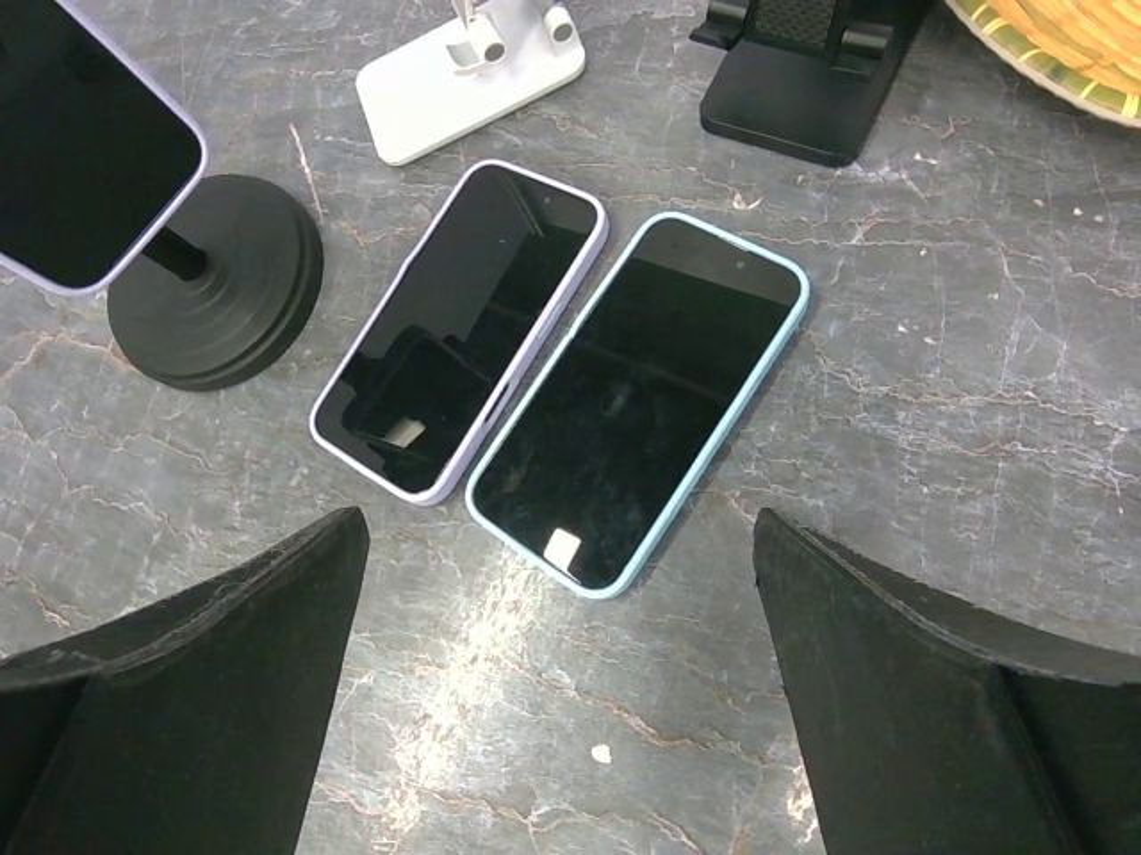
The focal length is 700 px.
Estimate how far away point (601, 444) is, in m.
0.268
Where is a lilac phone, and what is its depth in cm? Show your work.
Position in the image: (437, 360)
Endpoints: (365, 476), (548, 180)
Apparent size = sqrt((548 - 365)^2 + (476 - 180)^2) = 348 px
Physical size: about 14.9 cm
Depth = focal length * physical size / apparent size = 700 * 14.9 / 348 = 30.0 cm
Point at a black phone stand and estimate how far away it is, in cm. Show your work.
Position in the image: (220, 293)
Endpoints: (148, 375), (298, 203)
Apparent size = sqrt((298 - 148)^2 + (375 - 203)^2) = 228 px
Physical size: about 10.9 cm
Depth = focal length * physical size / apparent size = 700 * 10.9 / 228 = 33.5 cm
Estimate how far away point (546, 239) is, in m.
0.297
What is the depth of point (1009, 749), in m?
0.065
